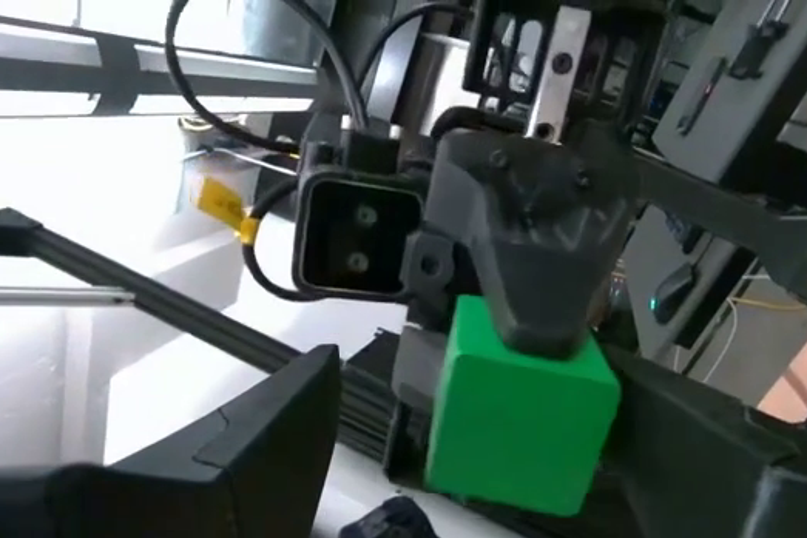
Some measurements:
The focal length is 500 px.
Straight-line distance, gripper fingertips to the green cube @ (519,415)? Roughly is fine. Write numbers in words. two centimetres
